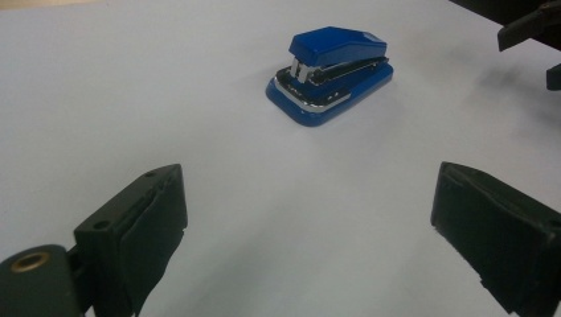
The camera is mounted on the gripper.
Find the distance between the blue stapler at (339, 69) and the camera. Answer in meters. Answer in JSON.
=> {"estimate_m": 0.236}
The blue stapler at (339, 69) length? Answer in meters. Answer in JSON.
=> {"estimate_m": 0.103}
